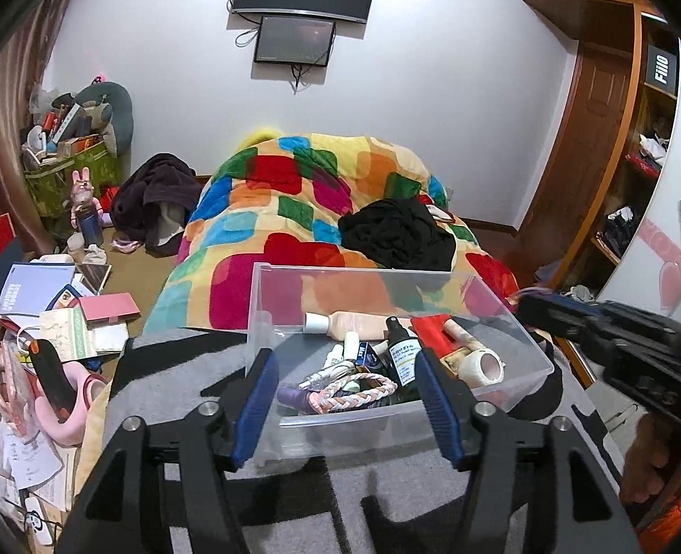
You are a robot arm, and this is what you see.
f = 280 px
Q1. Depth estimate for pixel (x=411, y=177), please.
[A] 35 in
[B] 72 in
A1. [A]

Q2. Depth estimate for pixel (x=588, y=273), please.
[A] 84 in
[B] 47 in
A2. [B]

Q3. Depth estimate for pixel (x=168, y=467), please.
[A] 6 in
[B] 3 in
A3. [A]

